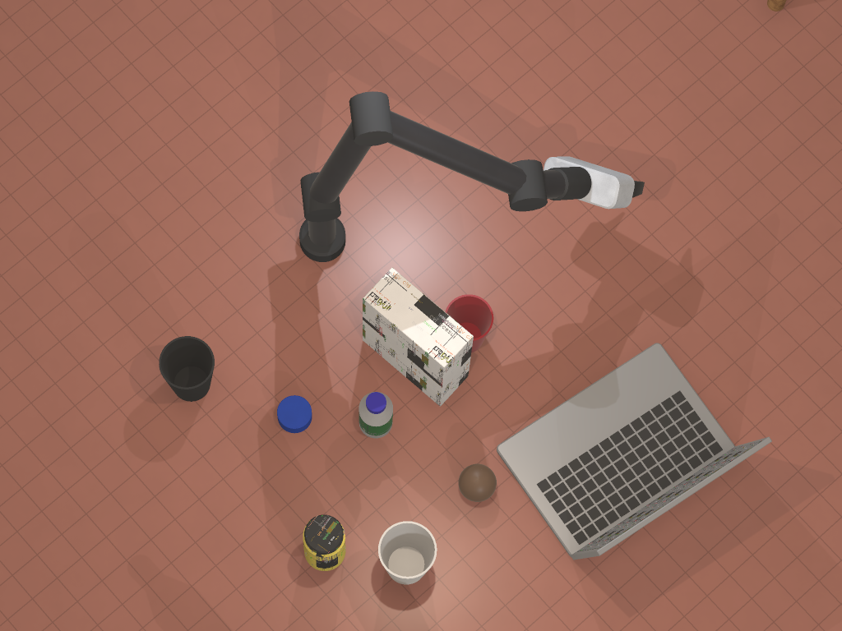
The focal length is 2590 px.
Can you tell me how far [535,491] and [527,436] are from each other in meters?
0.09

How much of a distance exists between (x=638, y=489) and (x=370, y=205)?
60.5 centimetres

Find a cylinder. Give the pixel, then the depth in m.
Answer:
(294, 414), 3.873 m

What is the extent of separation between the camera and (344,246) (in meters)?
3.97

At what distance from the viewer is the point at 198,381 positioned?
153.91 inches

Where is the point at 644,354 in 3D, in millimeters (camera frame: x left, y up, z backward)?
(-338, -59, -3929)

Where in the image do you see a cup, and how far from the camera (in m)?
(407, 551), 3.836 m

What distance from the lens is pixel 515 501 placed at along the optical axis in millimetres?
3867

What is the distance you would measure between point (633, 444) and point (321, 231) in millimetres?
565

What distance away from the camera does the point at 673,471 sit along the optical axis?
387.3cm

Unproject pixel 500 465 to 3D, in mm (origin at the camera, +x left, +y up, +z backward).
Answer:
(-119, -225, -3884)

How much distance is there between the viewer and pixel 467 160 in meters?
3.61

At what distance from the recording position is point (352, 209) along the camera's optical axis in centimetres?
400.4

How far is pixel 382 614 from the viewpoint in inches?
150.03

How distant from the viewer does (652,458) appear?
12.724 feet

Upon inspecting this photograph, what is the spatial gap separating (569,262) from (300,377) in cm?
45.1
